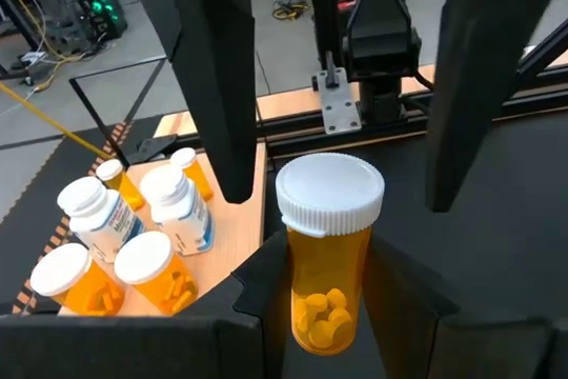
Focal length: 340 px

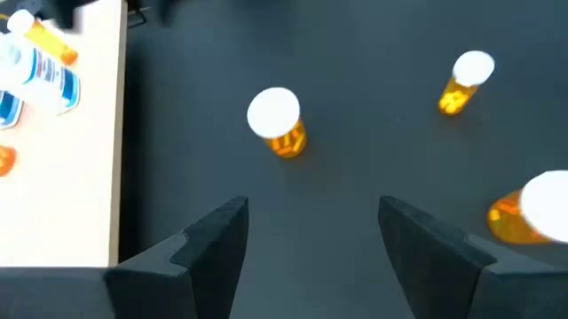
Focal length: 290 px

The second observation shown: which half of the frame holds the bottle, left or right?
Left.
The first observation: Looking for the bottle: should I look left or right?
Left.
